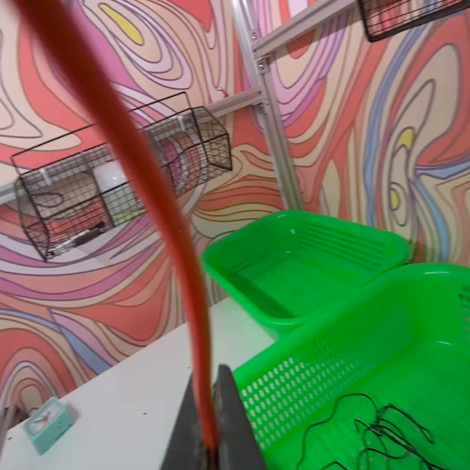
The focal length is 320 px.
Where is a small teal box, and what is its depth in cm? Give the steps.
Position in the image: (49, 422)
Endpoints: (35, 412), (59, 437)
Size in pixels = √((59 - 35)² + (437 - 412)²) = 35 px
Actual size ≈ 6.0 cm
Depth = focal length · actual size / size in pixels = 320 · 6.0 / 35 = 54.9 cm
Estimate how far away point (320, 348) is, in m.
0.39
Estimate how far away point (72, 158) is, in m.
0.60
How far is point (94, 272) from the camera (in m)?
0.67
